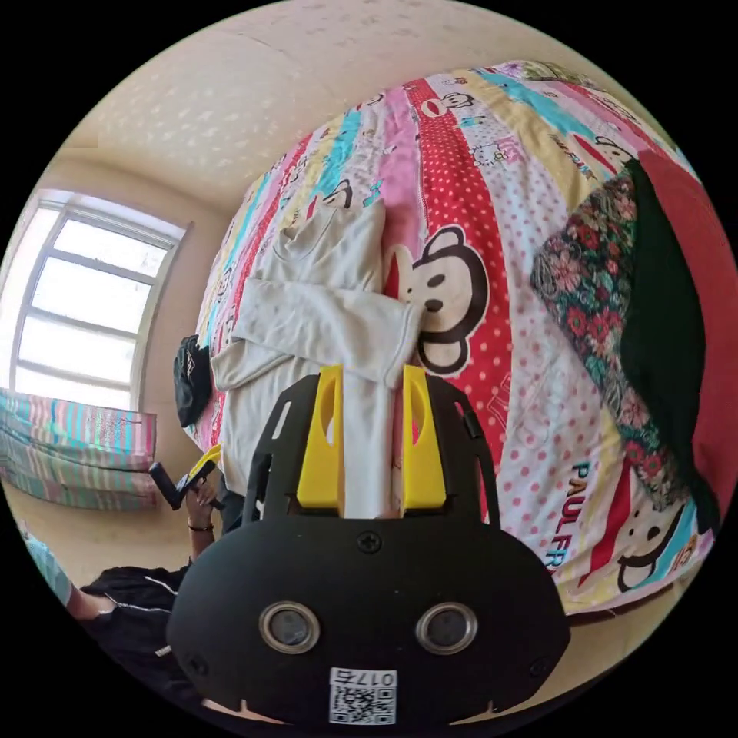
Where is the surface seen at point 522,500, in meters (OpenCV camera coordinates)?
(0.146, 0.117, 0.157)

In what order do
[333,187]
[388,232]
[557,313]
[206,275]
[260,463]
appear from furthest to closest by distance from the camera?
[206,275] → [333,187] → [388,232] → [557,313] → [260,463]

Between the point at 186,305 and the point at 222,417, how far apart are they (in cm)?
123.6

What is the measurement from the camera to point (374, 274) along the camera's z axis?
297 millimetres

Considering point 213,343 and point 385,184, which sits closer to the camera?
point 385,184

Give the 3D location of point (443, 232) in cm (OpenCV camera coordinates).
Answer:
(10.3, -20.0, 24.9)

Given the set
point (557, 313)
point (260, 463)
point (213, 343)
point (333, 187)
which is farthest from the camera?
point (213, 343)

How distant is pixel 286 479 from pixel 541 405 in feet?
0.726

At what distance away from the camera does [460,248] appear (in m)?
0.231

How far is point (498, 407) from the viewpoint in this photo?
0.192 meters

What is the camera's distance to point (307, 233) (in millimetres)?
385

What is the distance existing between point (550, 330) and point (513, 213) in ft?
0.549

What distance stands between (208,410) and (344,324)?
674 millimetres

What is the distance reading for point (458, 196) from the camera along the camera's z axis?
236mm

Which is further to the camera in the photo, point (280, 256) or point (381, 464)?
point (280, 256)

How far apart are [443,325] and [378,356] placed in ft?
0.284

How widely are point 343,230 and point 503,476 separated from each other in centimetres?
45.5

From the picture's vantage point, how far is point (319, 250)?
0.376 metres

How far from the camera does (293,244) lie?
0.405 meters

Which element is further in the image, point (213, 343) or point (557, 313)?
point (213, 343)

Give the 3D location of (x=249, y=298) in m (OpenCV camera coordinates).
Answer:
(-0.303, -0.199, 0.474)

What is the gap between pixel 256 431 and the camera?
41.7cm

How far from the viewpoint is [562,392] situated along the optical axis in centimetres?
16.0
